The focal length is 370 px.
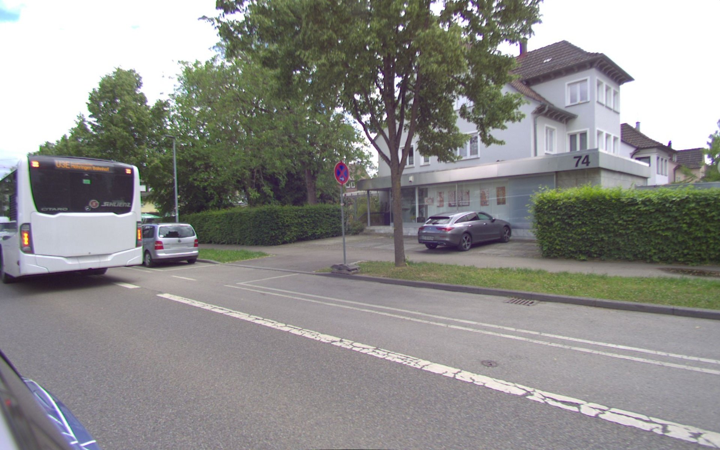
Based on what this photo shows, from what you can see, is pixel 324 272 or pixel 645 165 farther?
pixel 645 165

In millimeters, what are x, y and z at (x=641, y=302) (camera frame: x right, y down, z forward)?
(4495, 1203, 5855)

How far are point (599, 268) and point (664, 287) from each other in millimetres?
2595

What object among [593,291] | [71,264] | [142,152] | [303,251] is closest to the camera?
[593,291]

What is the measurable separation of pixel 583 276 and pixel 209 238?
74.6ft

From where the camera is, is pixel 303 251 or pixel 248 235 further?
pixel 248 235

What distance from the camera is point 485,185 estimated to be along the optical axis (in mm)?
17985

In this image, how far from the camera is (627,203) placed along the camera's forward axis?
9.73 meters

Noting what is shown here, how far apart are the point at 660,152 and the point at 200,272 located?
34157 mm

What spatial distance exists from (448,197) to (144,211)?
1454 centimetres

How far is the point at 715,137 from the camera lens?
35.4m

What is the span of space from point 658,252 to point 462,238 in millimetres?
5602

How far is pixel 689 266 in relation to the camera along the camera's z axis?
877cm

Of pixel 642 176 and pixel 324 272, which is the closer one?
pixel 324 272

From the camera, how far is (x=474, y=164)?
17.5m

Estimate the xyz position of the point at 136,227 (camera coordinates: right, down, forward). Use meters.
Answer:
(-5.30, 0.09, 9.09)

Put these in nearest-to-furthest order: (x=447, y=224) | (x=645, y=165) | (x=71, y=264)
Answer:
1. (x=71, y=264)
2. (x=447, y=224)
3. (x=645, y=165)

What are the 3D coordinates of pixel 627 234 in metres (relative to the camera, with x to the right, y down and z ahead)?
(7.17, 0.28, 9.80)

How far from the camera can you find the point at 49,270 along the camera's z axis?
25.5 ft

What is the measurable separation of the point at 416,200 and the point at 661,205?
12.3 m

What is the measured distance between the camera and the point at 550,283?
7342 millimetres

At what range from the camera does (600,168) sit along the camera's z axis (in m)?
14.1

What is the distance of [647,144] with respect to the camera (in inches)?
1141
